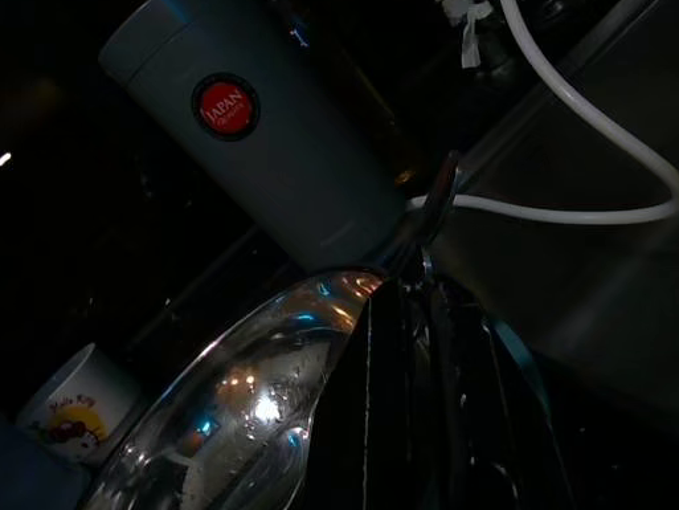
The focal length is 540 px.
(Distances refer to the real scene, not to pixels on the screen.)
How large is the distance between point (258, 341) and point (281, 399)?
1.41 inches

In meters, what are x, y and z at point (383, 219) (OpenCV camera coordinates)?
(0.037, -0.030, 0.450)

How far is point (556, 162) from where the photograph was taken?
510mm

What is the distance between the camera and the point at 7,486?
1.413ft

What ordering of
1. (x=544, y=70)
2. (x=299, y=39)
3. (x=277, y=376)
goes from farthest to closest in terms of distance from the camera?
(x=299, y=39)
(x=544, y=70)
(x=277, y=376)

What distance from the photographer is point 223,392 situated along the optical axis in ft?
0.822

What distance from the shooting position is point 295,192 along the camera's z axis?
0.418 metres

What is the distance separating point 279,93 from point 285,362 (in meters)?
0.227

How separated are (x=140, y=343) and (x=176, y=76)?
0.943 feet

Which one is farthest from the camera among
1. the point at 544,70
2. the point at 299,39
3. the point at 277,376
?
the point at 299,39

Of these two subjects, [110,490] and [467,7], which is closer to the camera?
[110,490]

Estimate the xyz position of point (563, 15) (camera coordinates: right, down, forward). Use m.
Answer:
(0.243, -0.261, 0.559)

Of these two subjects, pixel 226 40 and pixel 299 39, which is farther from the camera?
pixel 299 39

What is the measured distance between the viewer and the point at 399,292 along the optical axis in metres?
0.101

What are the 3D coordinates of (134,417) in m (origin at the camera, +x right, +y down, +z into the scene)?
(-0.179, 0.142, 0.492)

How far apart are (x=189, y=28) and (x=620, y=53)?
413 mm

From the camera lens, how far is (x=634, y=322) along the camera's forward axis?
0.497 metres

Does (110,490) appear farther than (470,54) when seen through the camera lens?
No

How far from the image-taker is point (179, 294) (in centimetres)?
56.0

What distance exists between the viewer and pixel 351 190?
0.431 meters

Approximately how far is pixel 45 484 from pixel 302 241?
0.289 meters

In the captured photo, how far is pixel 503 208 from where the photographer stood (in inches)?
18.88

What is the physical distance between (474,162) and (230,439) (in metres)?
0.358
